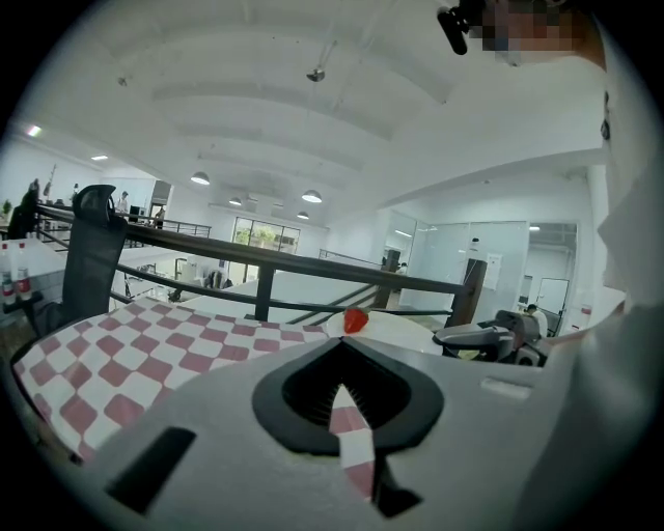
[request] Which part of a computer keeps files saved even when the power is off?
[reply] The storage drive
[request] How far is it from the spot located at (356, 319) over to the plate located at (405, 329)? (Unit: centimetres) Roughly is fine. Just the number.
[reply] 9
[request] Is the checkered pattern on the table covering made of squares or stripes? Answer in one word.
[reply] Squares
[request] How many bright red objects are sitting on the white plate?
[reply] Just one
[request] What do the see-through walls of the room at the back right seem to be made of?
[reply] Glass
